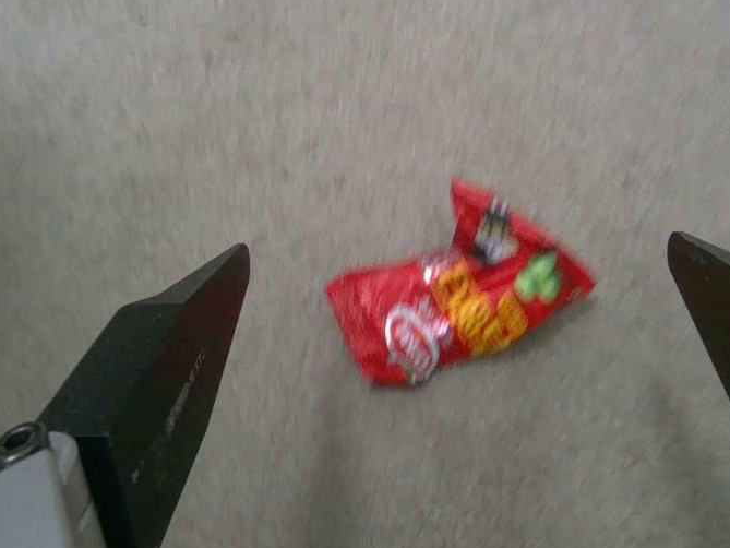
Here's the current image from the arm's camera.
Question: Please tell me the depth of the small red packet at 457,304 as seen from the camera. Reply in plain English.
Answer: The camera sees the small red packet at 457,304 at a depth of 16.0cm.

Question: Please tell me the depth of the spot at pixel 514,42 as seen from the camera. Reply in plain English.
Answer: The camera sees the spot at pixel 514,42 at a depth of 22.3cm.

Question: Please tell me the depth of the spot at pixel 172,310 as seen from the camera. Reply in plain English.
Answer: The camera sees the spot at pixel 172,310 at a depth of 9.9cm.

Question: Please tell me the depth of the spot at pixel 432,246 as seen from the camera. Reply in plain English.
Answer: The camera sees the spot at pixel 432,246 at a depth of 18.6cm.

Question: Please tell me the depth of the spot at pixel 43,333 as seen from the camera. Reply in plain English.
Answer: The camera sees the spot at pixel 43,333 at a depth of 18.1cm.

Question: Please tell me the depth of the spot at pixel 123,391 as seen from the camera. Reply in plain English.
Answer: The camera sees the spot at pixel 123,391 at a depth of 8.5cm.

